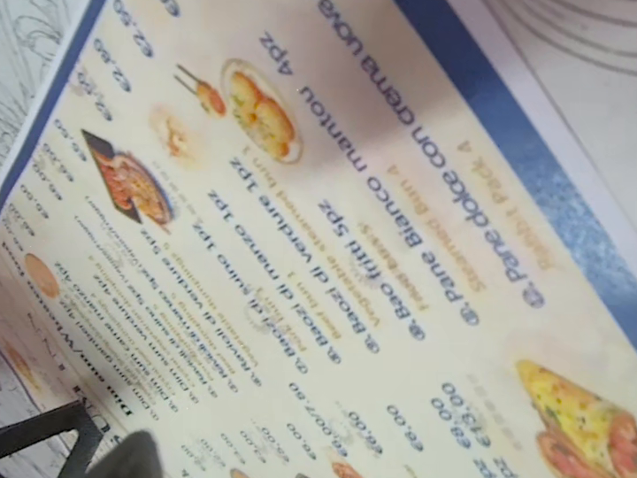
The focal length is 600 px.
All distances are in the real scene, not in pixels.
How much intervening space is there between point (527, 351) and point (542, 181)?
0.122 ft

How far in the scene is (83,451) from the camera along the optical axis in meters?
0.338

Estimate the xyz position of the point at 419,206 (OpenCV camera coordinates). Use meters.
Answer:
(0.019, -0.006, 0.110)

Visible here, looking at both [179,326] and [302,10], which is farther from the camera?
[179,326]

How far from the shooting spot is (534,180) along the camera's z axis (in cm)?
9.0

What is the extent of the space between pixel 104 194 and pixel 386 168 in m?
0.115

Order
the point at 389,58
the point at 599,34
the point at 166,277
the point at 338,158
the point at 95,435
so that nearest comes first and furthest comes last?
1. the point at 599,34
2. the point at 389,58
3. the point at 338,158
4. the point at 166,277
5. the point at 95,435

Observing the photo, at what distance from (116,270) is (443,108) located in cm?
15.8

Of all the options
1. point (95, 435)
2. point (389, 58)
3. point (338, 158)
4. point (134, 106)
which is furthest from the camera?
point (95, 435)

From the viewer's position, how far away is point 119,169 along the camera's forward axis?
0.598 feet

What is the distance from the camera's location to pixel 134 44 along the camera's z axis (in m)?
0.143

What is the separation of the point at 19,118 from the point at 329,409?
0.422 ft

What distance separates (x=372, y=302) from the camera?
137 mm

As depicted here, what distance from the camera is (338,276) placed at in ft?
0.460

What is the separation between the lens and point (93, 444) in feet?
1.116

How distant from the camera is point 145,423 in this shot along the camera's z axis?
0.302 meters

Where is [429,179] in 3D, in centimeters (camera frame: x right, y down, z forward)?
(2.0, -1.0, 10.5)

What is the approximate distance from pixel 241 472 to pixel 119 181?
121mm

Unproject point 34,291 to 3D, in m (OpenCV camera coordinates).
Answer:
(-0.117, 0.017, 0.299)

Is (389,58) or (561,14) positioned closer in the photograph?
(561,14)

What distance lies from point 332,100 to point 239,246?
0.200 feet

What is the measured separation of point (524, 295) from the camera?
4.13 inches

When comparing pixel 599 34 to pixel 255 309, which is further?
pixel 255 309
